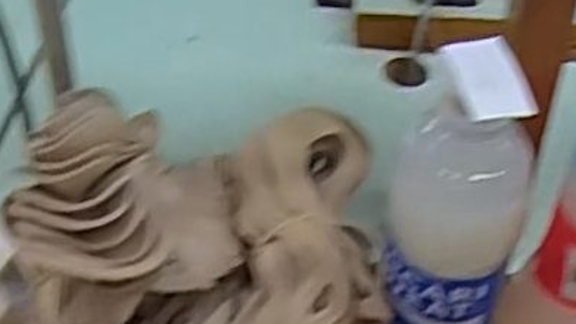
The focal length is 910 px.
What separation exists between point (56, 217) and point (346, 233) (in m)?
0.141

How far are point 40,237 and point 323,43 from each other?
0.294 meters

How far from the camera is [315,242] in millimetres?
435

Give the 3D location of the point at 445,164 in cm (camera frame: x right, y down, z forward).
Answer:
(6.8, 0.1, 38.8)

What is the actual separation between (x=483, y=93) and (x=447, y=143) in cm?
3.3

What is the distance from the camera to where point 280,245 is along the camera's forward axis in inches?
17.46

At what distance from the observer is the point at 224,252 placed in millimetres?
454

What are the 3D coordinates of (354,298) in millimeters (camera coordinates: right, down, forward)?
(33, 67, 443)

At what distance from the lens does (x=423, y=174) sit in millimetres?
399

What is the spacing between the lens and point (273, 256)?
0.445m

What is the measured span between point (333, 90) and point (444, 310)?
22.5 centimetres

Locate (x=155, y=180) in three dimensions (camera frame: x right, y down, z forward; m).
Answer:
(-0.065, 0.009, 0.448)

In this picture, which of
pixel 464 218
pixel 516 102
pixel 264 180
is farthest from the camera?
pixel 264 180

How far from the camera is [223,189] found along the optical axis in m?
0.484

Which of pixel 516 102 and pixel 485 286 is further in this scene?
pixel 485 286

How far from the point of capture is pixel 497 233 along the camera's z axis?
403 millimetres

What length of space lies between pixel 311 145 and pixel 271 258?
0.199ft

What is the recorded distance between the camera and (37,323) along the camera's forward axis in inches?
18.98

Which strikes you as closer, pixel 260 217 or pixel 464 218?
pixel 464 218

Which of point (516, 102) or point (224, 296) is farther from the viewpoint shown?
point (224, 296)

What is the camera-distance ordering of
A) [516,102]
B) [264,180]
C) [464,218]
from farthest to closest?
[264,180] → [464,218] → [516,102]

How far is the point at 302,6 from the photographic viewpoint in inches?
27.33

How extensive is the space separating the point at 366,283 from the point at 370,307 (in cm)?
1.2
